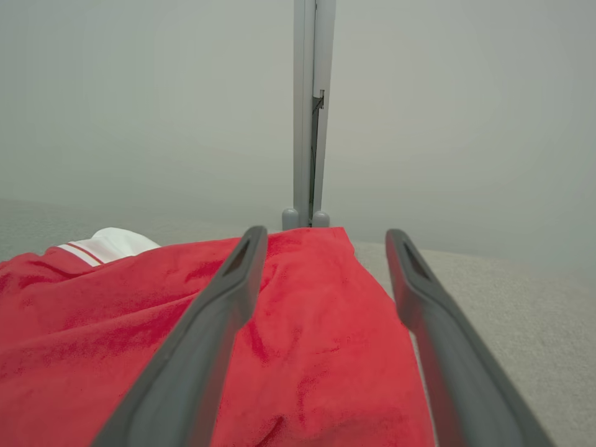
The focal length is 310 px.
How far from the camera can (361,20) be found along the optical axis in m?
0.49

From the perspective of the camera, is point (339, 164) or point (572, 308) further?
point (339, 164)

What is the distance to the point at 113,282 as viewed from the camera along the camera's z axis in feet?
0.83

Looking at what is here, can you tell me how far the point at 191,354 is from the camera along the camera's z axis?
0.211 ft

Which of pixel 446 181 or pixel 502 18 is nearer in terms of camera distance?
pixel 502 18

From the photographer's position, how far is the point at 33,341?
21.6 centimetres

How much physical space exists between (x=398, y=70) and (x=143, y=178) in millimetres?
612

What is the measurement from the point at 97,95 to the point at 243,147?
326 millimetres

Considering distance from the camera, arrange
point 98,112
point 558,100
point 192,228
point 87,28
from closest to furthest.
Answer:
point 192,228, point 558,100, point 87,28, point 98,112

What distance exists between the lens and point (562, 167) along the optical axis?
20.20 inches

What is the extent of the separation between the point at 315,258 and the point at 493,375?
272 mm

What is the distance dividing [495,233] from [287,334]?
1.906ft

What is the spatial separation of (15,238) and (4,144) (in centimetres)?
61.5

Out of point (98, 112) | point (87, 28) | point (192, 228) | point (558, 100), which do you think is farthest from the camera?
point (98, 112)

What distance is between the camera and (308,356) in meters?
0.21

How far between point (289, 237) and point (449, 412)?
323mm

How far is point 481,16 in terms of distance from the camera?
0.44 meters

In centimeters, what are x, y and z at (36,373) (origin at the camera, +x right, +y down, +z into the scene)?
(-16.8, 9.7, 20.4)

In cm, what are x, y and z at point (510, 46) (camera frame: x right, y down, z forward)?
(34.3, -28.9, 44.7)

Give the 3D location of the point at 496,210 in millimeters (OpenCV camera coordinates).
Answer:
(411, -28, 588)

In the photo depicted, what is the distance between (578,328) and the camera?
268 millimetres

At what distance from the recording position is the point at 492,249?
0.63m
